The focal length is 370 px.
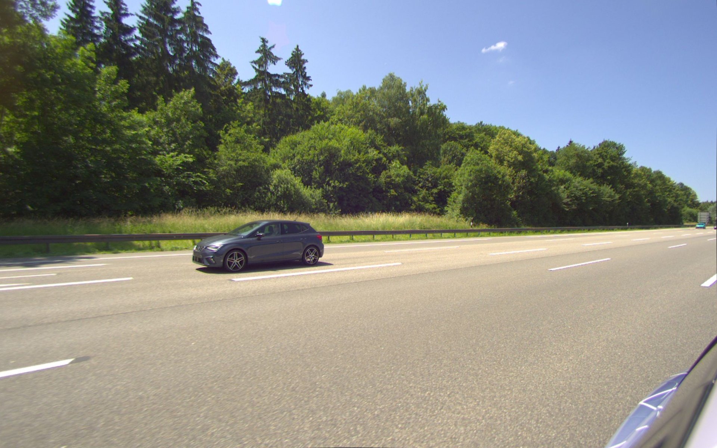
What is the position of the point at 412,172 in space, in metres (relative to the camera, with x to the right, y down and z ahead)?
(8.15, -6.30, 51.62)

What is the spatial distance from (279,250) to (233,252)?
4.42 ft

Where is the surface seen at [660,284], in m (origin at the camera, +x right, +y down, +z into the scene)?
(7.30, 1.48, 8.82)

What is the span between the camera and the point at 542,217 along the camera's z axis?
53.5 metres

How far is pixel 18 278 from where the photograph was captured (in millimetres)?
8924

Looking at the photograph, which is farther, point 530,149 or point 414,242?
point 530,149

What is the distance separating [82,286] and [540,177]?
2251 inches

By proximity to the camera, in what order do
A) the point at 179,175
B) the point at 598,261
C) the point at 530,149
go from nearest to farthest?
the point at 598,261 → the point at 179,175 → the point at 530,149

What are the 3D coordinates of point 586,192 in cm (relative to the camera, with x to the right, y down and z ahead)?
(3928, -446, 6248)

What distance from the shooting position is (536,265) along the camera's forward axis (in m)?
12.6

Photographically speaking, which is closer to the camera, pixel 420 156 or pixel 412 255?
pixel 412 255

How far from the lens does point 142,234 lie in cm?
1667

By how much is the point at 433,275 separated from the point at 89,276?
878 cm

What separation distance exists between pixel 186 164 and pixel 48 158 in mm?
10846

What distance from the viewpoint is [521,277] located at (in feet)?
32.2

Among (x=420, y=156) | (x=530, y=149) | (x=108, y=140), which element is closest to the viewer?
(x=108, y=140)

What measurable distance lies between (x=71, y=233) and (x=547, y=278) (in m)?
20.3

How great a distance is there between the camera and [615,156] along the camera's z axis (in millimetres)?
75128

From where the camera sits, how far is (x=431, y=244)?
22.1 metres

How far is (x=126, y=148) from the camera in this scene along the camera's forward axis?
91.6ft

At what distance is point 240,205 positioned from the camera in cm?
3494

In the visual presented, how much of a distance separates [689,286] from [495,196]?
40.7 m
